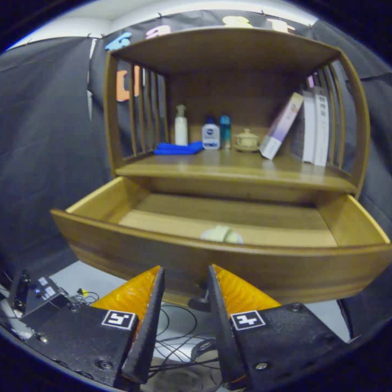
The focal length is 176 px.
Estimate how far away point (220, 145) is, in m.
0.59
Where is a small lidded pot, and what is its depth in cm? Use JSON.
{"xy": [246, 141], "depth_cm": 51.3}
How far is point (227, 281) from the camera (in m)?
0.11
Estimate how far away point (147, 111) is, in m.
0.48
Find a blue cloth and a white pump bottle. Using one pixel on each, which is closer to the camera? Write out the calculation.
Blue cloth: pixel (179, 148), depth ≈ 52.8 cm
White pump bottle: pixel (181, 126), depth ≈ 58.2 cm
Comparison: 52.8 < 58.2
Closer to the camera: blue cloth
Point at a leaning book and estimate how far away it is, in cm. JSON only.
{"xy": [281, 132], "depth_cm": 39.1}
